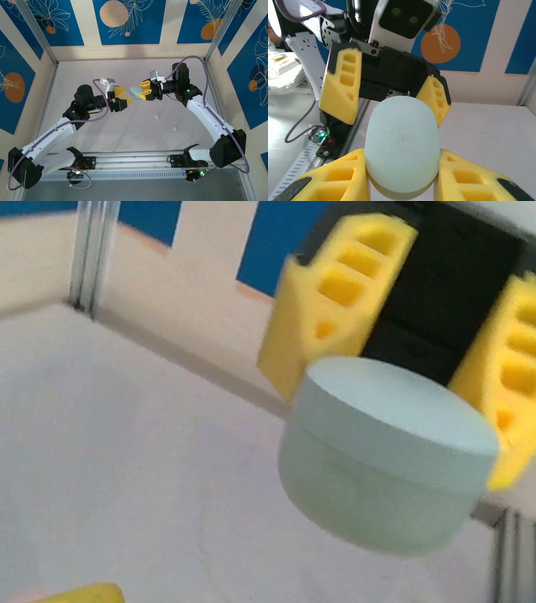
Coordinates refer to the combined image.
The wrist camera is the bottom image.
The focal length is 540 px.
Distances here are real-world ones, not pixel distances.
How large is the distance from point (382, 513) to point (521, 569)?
0.64m

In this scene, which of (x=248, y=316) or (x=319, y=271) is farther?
(x=248, y=316)

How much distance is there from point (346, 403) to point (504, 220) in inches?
4.92

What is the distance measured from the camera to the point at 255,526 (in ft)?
1.85

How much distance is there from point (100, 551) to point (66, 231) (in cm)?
52.8

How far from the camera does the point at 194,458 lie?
2.052 ft

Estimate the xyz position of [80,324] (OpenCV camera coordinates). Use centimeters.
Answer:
(-26.9, -11.2, 80.6)

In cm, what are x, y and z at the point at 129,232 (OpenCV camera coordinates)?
(-20.8, -25.6, 83.9)

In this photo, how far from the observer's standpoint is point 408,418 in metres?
0.09

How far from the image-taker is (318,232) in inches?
5.73

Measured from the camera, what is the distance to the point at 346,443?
8.8 centimetres

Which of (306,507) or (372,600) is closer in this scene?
(306,507)

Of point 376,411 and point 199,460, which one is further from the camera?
point 199,460

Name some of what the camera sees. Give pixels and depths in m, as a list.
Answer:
- case (386, 453): 0.085 m
- table (51, 468): 0.551 m

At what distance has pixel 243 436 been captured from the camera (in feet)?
2.27

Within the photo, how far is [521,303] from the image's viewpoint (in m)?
0.14

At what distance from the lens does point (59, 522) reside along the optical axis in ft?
1.64

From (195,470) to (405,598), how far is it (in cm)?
26.5
